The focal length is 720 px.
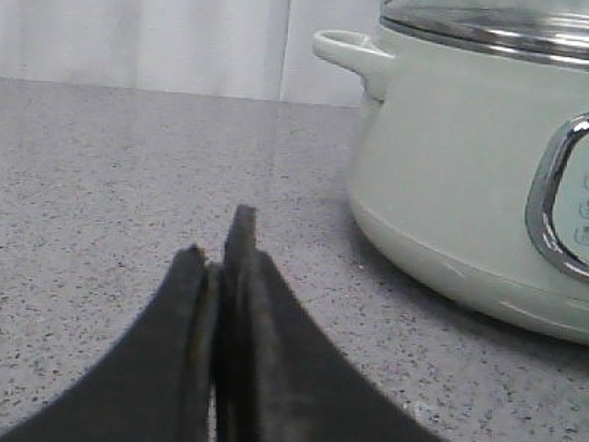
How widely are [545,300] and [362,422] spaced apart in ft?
0.904

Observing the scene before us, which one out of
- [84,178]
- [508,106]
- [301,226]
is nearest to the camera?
[508,106]

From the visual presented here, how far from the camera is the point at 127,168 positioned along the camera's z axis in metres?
0.523

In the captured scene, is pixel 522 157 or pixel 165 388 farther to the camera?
pixel 522 157

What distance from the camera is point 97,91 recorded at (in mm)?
742

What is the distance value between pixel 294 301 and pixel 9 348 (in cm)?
23.0

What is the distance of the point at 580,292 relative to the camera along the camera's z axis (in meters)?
0.322

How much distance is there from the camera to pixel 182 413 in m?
0.075

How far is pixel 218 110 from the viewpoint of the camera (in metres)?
0.720

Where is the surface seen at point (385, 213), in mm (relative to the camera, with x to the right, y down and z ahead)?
(46, -4, 375)

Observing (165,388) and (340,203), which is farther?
(340,203)

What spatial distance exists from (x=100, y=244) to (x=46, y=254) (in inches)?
1.23

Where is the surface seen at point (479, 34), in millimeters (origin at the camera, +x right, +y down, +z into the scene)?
(82, -82, 320)

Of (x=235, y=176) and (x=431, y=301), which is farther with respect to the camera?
(x=235, y=176)

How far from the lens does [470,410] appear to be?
30.0cm

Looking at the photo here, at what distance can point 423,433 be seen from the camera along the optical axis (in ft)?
0.236

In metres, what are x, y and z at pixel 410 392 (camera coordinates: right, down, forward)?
(0.046, 0.068, 0.306)

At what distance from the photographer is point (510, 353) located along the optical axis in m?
0.345

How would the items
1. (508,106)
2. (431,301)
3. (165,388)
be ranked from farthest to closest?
(431,301)
(508,106)
(165,388)

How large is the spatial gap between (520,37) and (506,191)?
6.6 centimetres

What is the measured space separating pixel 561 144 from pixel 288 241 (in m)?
0.175

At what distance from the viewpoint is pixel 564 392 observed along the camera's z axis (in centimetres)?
32.1

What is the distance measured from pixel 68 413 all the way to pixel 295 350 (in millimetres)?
29
